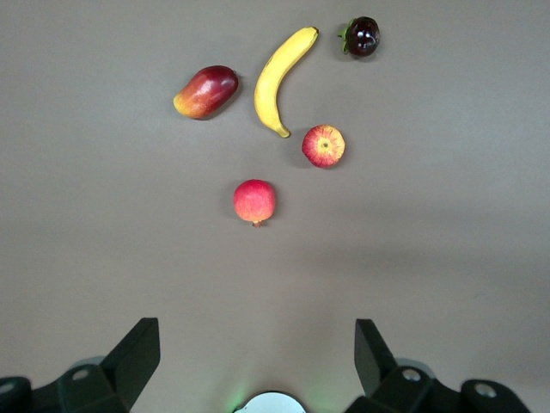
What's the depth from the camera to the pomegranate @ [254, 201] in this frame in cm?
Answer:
58.3 cm.
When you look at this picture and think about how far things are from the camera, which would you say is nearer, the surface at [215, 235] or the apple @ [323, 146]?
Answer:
The apple @ [323, 146].
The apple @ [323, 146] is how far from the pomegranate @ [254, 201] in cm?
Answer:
15.1 cm.
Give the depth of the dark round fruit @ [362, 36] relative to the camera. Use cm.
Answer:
54.4 cm.
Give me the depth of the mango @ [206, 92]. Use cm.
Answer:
56.8 cm.
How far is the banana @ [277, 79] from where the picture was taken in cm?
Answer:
57.6 cm.
